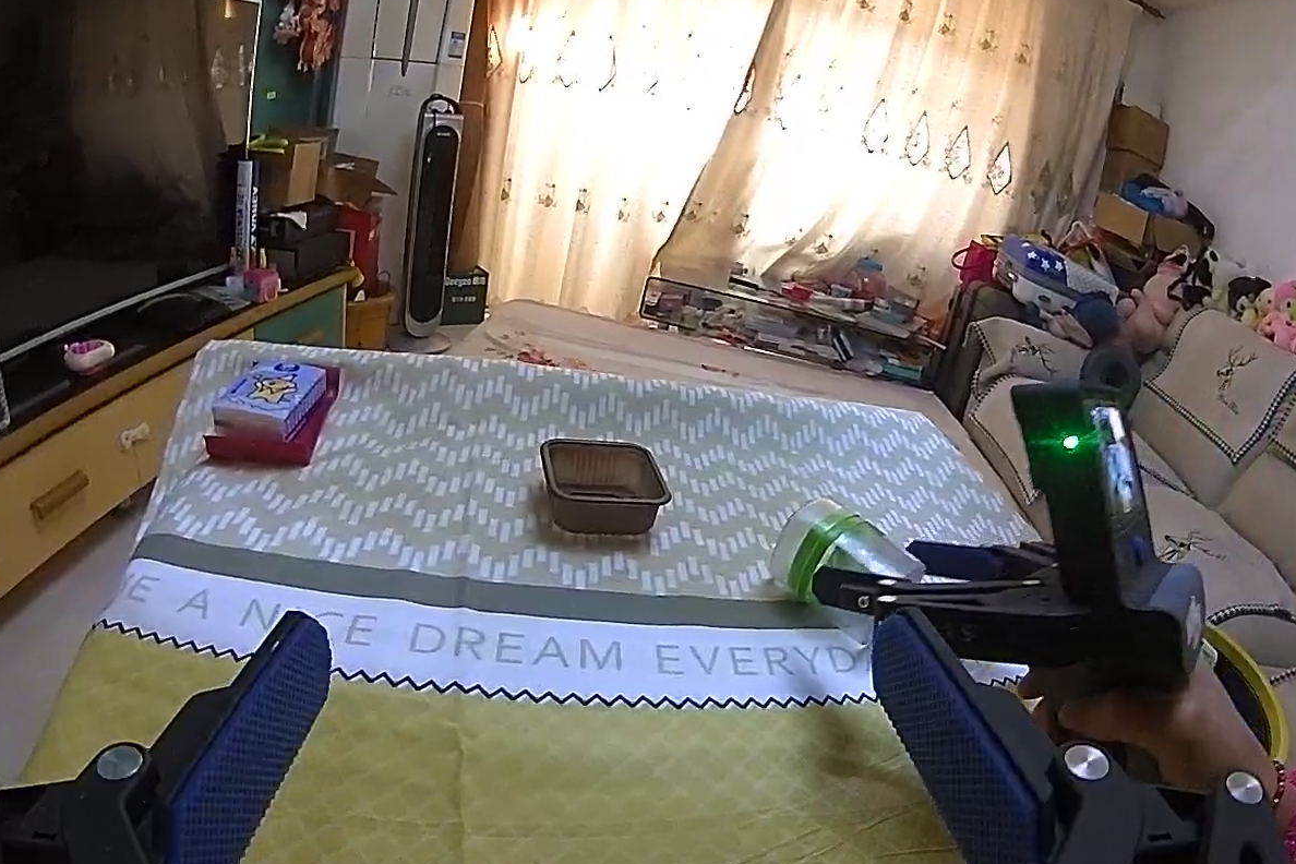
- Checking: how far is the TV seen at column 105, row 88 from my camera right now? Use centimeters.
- About 112.4 centimeters.
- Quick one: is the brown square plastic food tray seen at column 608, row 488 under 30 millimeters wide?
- No.
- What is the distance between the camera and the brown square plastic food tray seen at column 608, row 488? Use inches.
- About 14.8 inches.
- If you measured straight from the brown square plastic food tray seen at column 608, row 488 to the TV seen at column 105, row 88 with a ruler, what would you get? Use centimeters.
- About 163.5 centimeters.
